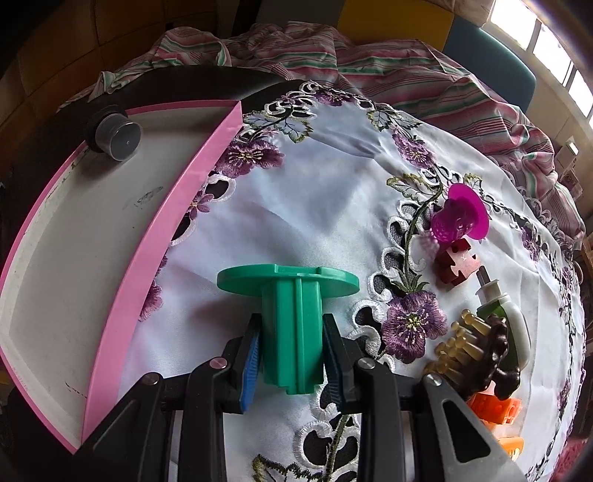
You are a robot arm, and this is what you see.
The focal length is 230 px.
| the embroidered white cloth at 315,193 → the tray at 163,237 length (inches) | 4.5 |
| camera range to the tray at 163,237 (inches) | 4.8 |
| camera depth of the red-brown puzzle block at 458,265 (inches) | 5.7 |
